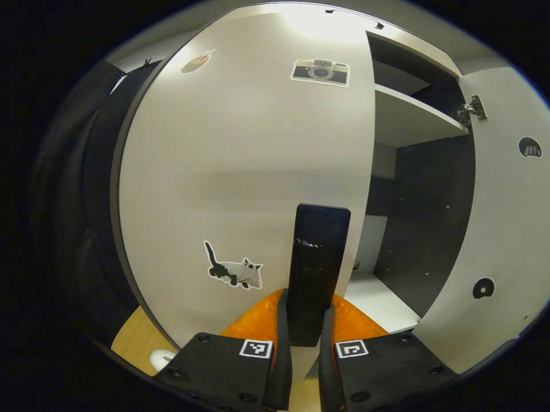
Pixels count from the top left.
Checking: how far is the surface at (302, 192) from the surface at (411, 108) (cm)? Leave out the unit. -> 24.7
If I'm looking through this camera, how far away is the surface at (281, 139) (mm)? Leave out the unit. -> 139
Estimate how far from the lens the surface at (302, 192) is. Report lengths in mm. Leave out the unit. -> 144
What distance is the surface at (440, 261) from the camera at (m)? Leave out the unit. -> 0.232
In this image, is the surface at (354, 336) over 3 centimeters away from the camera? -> Yes
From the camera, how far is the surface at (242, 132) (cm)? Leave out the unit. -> 13.9
